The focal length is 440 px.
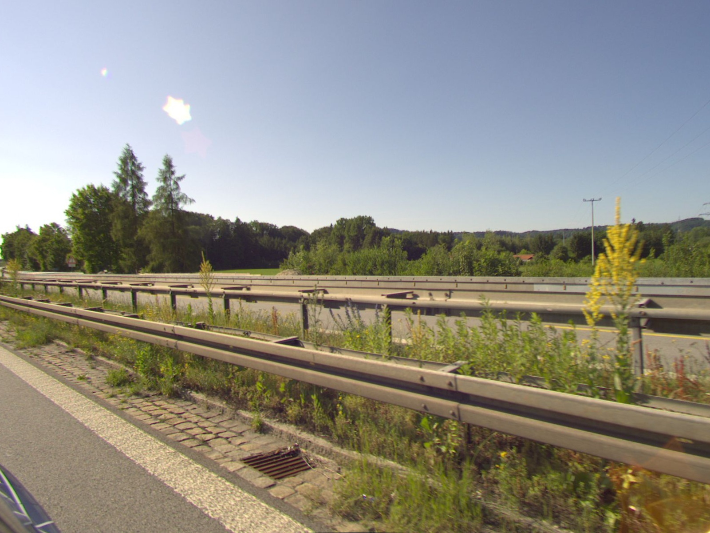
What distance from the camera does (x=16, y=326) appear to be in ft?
37.7

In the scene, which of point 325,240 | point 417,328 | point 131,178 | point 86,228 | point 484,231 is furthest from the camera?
point 86,228

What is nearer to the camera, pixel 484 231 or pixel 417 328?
pixel 417 328

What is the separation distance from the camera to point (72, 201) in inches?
2249

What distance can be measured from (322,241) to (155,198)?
25796mm

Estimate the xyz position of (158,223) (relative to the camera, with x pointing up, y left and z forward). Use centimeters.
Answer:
(433, 2051, 4649)

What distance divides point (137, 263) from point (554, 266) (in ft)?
153

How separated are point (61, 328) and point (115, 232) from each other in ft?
150

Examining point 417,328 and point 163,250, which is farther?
point 163,250

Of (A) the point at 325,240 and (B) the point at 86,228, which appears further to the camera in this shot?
(B) the point at 86,228

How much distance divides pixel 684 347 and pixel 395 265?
19956 millimetres

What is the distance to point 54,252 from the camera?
75925 mm

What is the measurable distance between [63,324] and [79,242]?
55.1 m

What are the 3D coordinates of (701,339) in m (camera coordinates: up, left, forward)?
(-0.54, -2.63, 3.34)

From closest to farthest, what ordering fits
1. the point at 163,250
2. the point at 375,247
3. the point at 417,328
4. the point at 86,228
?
the point at 417,328
the point at 375,247
the point at 163,250
the point at 86,228

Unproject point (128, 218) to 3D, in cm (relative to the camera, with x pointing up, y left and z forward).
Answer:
(612, 2968, 5823)

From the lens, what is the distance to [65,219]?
56.2 m

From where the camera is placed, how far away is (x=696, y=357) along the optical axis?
280 centimetres

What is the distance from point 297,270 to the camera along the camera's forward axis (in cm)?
2882

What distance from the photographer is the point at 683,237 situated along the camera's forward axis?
51.8 ft

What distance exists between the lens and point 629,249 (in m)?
2.26

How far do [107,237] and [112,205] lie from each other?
776cm

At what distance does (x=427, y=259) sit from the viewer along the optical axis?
2162 centimetres
